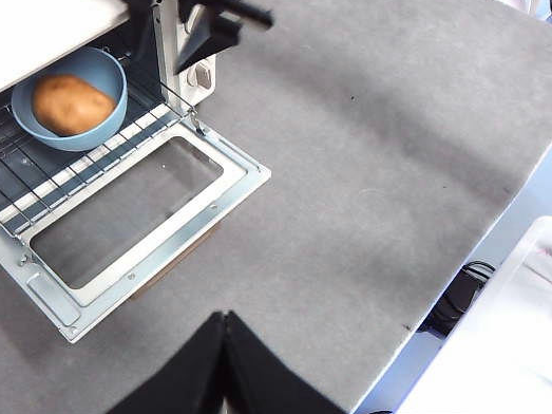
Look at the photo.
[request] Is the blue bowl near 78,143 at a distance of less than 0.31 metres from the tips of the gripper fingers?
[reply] no
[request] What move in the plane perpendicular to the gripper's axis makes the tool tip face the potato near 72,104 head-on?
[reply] left 0.156 metres; up 0.020 metres
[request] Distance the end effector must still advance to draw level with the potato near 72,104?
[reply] 0.404 metres
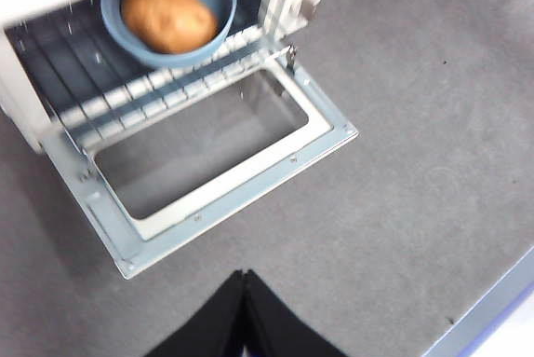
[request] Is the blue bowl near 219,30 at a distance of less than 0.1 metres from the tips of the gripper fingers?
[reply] no
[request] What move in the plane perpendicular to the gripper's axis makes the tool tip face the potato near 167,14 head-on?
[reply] left 0.068 metres; up 0.093 metres
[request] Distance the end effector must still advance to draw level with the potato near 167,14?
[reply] 0.304 metres
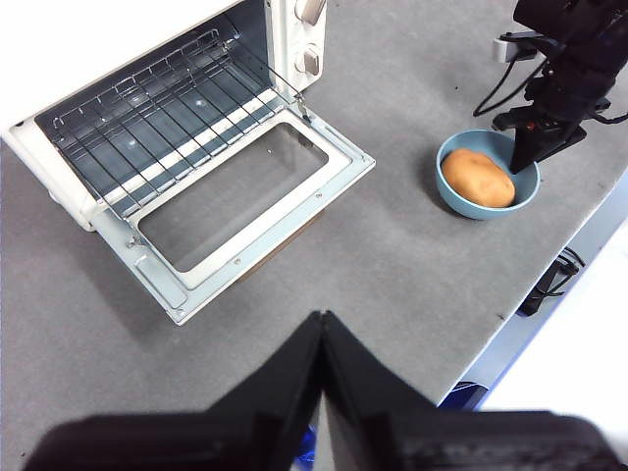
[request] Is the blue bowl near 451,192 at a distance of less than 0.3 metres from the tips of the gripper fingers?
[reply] no
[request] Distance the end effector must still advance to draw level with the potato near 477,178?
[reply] 0.406 metres
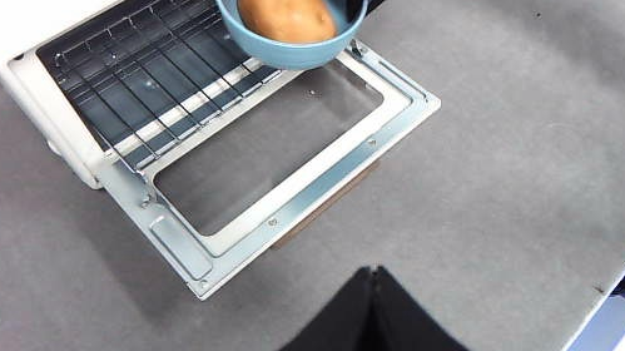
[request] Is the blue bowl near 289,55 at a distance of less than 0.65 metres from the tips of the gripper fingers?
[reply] yes
